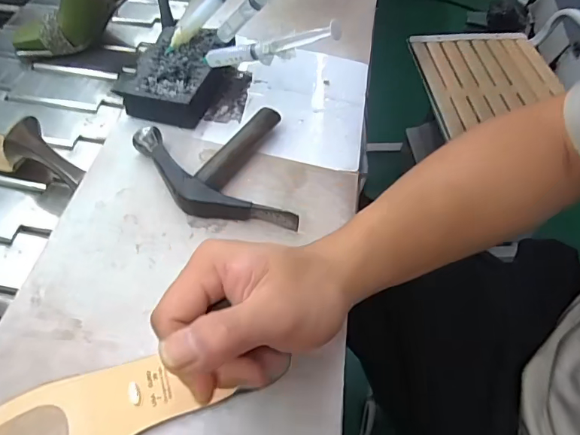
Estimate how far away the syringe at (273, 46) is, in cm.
40.0
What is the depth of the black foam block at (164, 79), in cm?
47.0
